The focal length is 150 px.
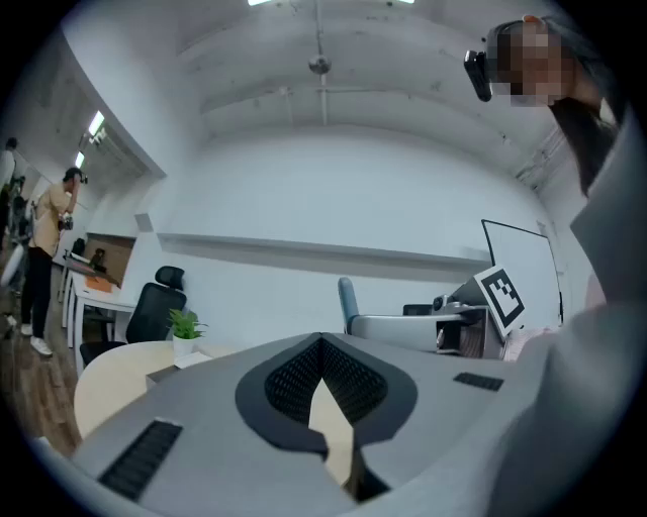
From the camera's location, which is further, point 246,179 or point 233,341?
point 246,179

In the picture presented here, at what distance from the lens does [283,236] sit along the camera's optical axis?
1014 mm

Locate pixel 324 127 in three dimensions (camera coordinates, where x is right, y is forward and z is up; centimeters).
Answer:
(3.5, 147.1, 150.7)

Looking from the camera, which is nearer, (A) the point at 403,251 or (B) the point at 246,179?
(A) the point at 403,251

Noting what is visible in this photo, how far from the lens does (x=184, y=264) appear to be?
1.17 m

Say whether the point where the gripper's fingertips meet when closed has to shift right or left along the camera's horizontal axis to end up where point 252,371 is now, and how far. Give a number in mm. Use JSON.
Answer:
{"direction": "left", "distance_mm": 40}

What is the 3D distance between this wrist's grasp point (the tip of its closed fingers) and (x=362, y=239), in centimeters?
92.2

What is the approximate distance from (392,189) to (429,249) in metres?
0.56

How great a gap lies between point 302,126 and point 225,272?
182.6cm

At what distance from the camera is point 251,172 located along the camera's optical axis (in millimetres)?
1280

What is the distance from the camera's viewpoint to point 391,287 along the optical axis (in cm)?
102.6

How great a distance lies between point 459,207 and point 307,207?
1.33 m

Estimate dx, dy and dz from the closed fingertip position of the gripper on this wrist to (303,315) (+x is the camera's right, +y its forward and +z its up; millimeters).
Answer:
(-126, 889, -353)

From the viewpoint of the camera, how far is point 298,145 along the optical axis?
136.3 cm

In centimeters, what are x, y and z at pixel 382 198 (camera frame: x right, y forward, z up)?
(47.2, 108.2, 44.6)

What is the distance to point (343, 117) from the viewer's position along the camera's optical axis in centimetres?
144.4

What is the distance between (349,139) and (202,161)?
5.944 feet

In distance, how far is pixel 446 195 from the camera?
1.09 m

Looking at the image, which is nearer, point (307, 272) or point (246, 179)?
point (307, 272)

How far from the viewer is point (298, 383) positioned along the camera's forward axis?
0.248 ft

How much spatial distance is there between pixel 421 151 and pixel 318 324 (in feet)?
6.45

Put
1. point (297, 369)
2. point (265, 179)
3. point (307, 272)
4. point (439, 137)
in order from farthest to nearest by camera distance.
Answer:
point (439, 137), point (265, 179), point (307, 272), point (297, 369)

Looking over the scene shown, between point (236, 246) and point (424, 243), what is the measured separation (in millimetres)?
1455

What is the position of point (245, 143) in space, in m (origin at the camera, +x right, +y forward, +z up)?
(-0.913, 1.481, 1.359)

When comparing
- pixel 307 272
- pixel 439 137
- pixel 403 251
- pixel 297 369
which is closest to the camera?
pixel 297 369

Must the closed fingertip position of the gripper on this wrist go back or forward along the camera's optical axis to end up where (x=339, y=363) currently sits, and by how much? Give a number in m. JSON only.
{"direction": "back", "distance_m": 0.027}

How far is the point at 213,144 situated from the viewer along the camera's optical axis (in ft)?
5.17
